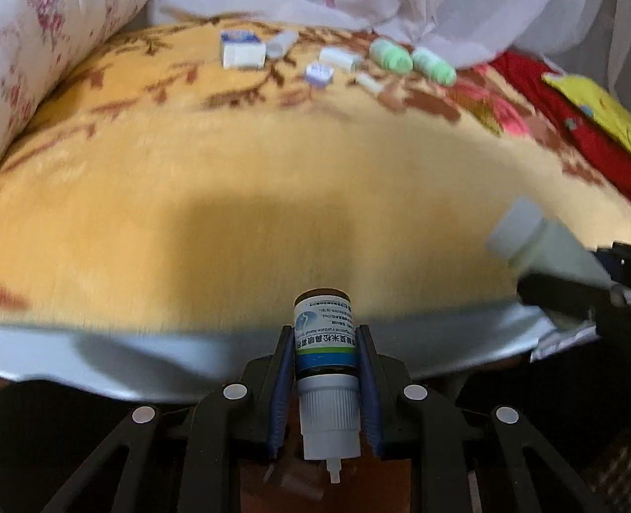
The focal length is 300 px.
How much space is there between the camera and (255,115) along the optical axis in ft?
0.742

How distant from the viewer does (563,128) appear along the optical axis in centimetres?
45.9

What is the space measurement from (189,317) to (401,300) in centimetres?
12.3

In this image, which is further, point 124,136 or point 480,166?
point 480,166

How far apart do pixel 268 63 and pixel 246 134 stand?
0.683 ft

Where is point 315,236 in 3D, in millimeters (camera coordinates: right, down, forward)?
(0, -11, 158)

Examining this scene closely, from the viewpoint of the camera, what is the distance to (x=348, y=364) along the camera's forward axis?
0.324ft

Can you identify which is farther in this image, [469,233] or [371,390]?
[469,233]

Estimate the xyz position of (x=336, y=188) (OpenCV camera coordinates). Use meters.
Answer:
(0.012, -0.039, 0.172)

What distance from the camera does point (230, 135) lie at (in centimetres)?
19.8

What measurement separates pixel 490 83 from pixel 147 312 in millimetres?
750

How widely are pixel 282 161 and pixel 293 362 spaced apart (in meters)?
0.125

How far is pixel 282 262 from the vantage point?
0.154 m

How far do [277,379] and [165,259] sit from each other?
94 mm

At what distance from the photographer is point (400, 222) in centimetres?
16.9

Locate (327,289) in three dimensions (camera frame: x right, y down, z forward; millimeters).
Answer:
(5, 13, 119)

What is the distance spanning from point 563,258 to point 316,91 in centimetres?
30.5

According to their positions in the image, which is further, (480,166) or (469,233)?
(480,166)

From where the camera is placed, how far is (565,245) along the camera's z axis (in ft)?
0.339

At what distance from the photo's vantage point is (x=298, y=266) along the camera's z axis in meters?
0.155

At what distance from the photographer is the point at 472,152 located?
237 millimetres

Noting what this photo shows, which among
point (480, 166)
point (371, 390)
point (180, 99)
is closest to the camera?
point (371, 390)

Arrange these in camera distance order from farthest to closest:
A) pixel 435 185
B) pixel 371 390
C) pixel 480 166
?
1. pixel 480 166
2. pixel 435 185
3. pixel 371 390
